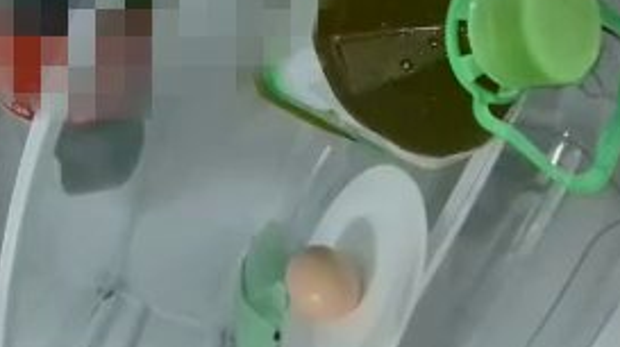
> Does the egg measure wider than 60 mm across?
No.
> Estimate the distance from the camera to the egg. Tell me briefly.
Looks like 183 mm.
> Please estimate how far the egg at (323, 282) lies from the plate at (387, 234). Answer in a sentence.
I'd say 43 mm.
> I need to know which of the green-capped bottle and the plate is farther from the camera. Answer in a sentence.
The plate is further away.
